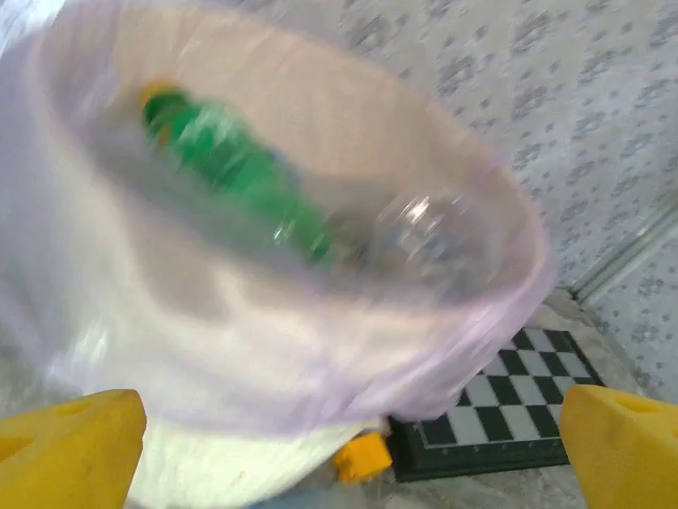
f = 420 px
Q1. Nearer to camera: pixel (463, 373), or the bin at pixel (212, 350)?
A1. the bin at pixel (212, 350)

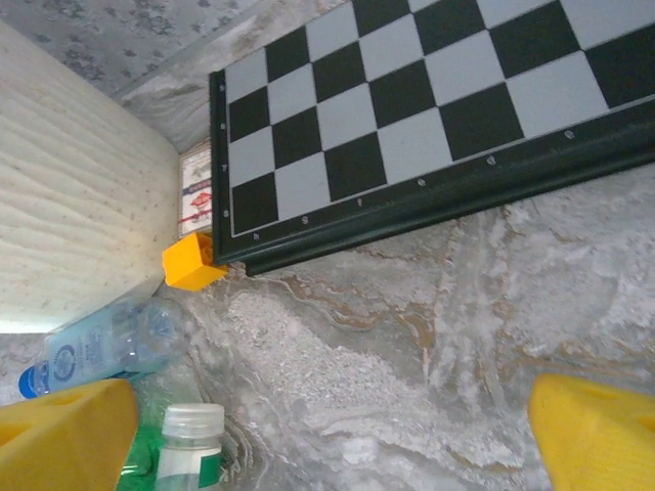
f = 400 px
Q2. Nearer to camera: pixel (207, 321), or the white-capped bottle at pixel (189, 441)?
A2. the white-capped bottle at pixel (189, 441)

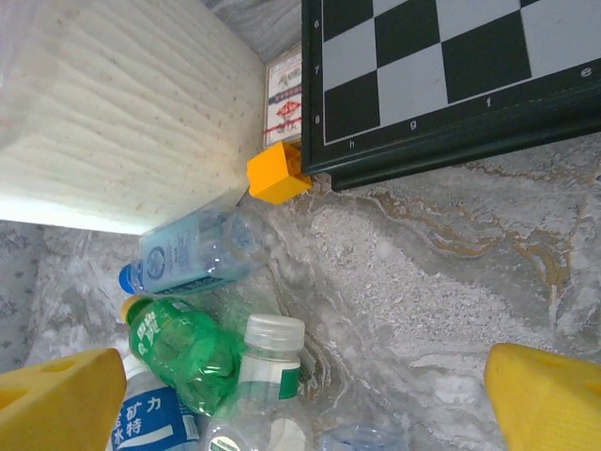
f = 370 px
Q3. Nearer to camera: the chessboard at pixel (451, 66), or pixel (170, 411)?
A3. the chessboard at pixel (451, 66)

